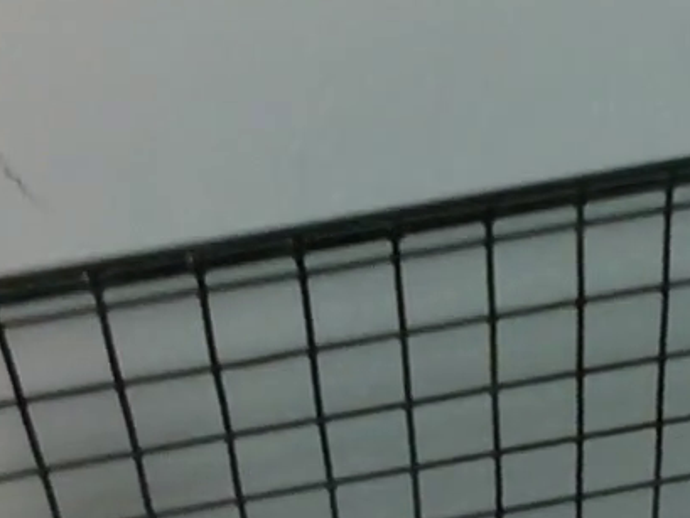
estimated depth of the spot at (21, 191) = 26.5 centimeters
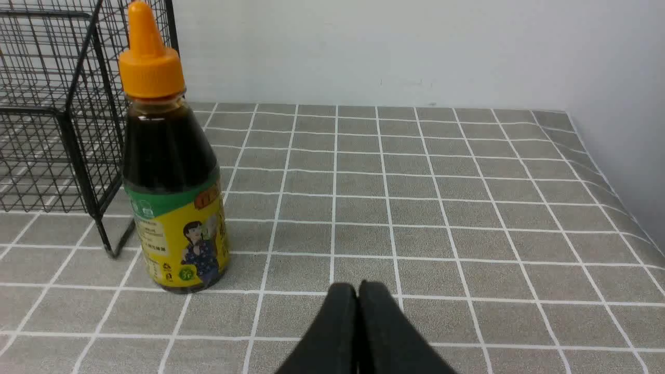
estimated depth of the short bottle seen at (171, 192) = 27.0 centimeters
